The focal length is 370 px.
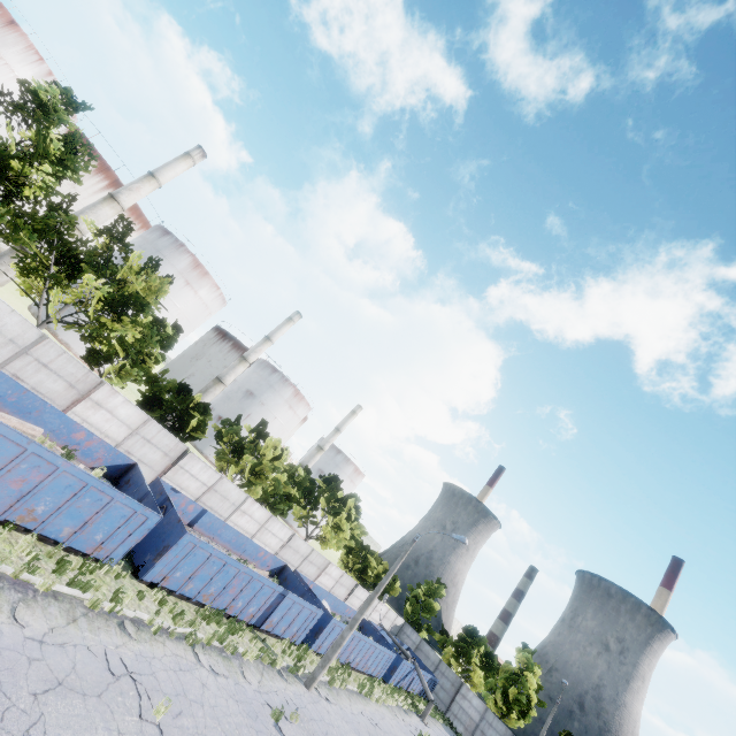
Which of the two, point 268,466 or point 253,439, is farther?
point 253,439

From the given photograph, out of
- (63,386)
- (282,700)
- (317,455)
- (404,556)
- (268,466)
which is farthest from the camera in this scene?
(317,455)

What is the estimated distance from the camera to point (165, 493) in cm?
1630

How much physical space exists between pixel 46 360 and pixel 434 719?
4238 centimetres

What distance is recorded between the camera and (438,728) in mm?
32406

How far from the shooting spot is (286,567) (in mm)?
24438

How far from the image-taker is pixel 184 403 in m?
23.9

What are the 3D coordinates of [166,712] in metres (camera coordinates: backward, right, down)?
(-9.45, -5.18, 8.84)

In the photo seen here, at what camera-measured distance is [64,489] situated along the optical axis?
36.8ft

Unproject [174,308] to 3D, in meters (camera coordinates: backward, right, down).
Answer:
(-45.38, -23.89, -7.30)

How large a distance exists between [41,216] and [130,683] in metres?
18.5

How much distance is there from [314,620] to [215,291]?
40.4 metres

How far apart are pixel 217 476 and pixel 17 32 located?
4174 cm

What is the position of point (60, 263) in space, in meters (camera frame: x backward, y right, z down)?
(-18.23, -15.24, -5.16)

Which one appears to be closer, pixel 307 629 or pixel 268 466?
pixel 307 629

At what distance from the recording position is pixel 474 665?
4419 centimetres

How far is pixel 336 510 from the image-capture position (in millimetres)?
34188

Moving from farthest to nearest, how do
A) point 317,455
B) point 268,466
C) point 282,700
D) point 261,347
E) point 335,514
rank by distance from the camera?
point 317,455, point 261,347, point 335,514, point 268,466, point 282,700

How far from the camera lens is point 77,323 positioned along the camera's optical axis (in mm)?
19297

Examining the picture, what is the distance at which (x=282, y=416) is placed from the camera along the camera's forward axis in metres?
60.7

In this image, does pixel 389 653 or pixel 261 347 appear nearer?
pixel 389 653

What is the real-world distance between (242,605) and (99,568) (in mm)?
7227

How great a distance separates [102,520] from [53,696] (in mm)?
5301
